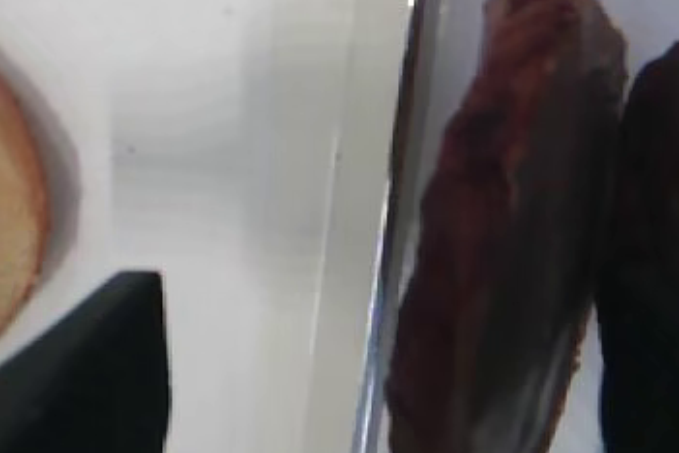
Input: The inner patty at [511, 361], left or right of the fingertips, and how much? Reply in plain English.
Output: The off-center distance of the inner patty at [511, 361] from the gripper centerline is 1.7 cm to the right.
